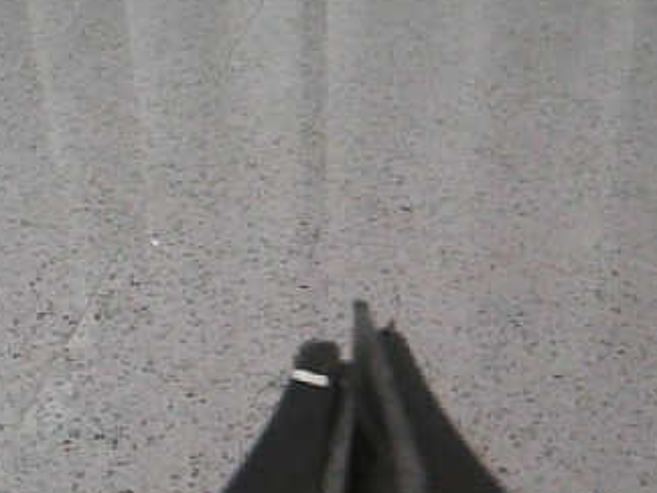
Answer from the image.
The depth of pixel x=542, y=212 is 18.6 inches.
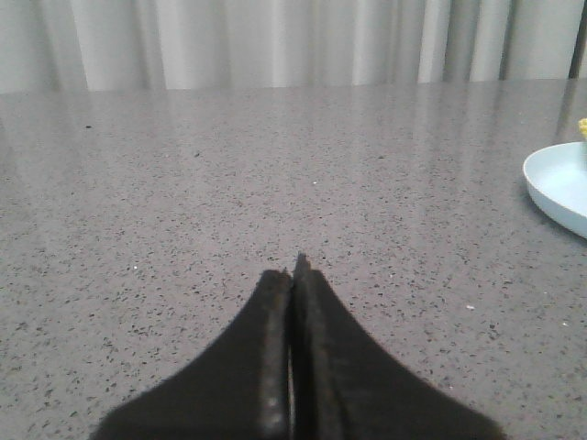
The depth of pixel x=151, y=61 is 29.3 inches.
